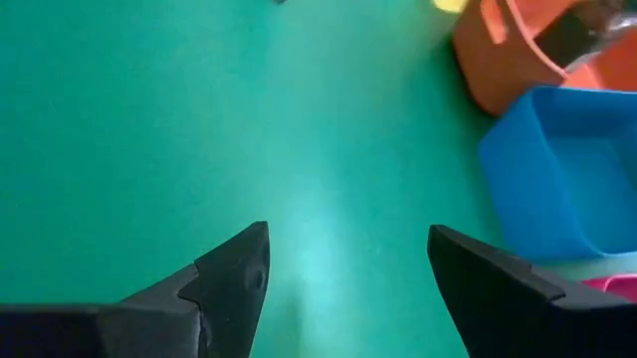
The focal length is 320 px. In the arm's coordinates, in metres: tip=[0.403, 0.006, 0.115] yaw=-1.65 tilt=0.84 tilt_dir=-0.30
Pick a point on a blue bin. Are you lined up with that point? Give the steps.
Blue bin: pixel (587, 182)
Where the gripper would land if lowered vertically: (298, 284)
Gap right in the image ≈ 0.276 m
Gap up in the image ≈ 0.102 m
Image right, in the arm's axes = (cos(yaw), sin(yaw)) = (cos(-1.65), sin(-1.65)) = (-0.079, -0.997)
Image up, in the arm's axes = (-sin(yaw), cos(yaw)) = (0.997, -0.079)
Move = gap right * image right + gap up * image up = 0.276 * (-0.079, -0.997) + 0.102 * (0.997, -0.079) = (0.080, -0.283) m
Goal = tip + move = (0.403, 0.006) + (0.080, -0.283) = (0.483, -0.277) m
Length of the move = sqrt(0.080^2 + (-0.283)^2) = 0.294 m
Lined up (within 0.02 m)? 0.294 >= 0.02, so no
